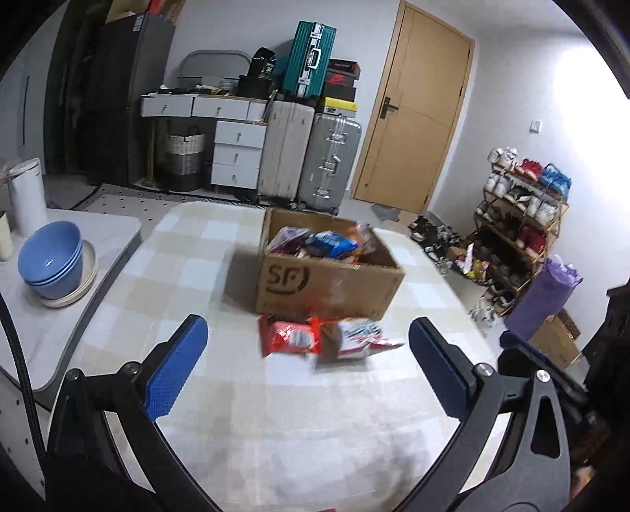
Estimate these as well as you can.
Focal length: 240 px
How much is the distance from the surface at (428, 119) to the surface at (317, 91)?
1.30m.
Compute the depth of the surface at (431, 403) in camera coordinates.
0.28m.
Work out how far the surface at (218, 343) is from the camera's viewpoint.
0.31m.
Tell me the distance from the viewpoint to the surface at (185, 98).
1.30m.
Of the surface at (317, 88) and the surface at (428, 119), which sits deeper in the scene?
The surface at (428, 119).
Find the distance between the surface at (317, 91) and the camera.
1.48m.
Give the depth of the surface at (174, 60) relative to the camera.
1.42m.
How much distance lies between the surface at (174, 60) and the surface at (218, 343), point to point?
2.38m.
